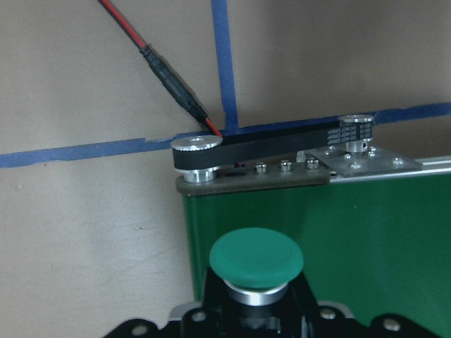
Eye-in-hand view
- the green button grasp width: 4.0cm
